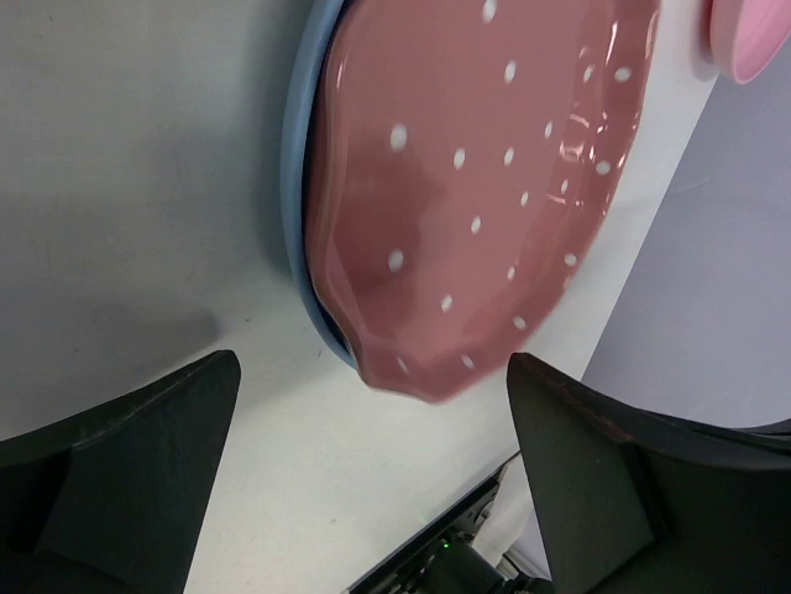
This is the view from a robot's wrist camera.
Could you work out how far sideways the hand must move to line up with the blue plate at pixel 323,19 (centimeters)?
1.0 cm to the left

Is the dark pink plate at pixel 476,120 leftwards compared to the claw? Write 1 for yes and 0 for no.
0

